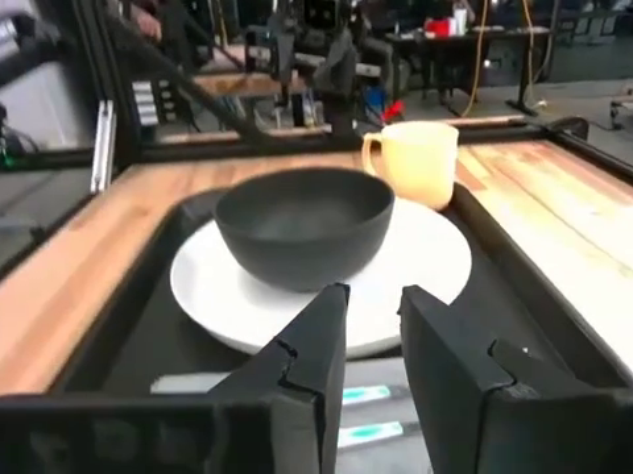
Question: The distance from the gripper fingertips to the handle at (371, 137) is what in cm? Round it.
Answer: 44

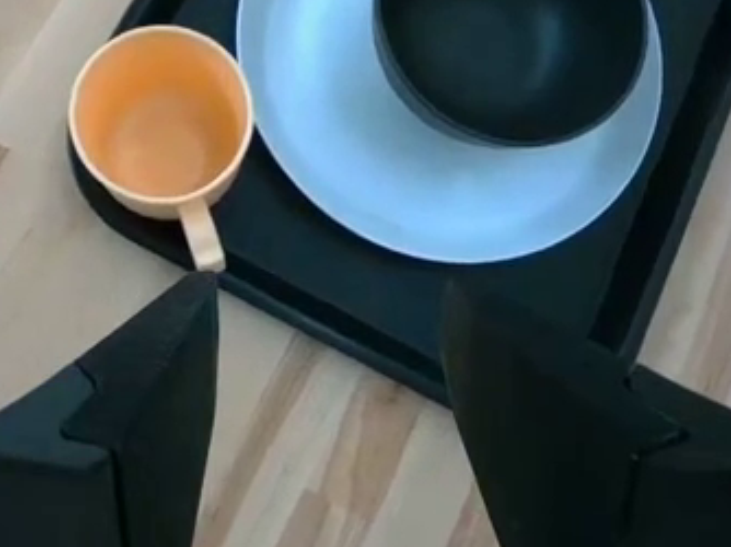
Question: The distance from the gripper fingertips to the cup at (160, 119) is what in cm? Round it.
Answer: 31

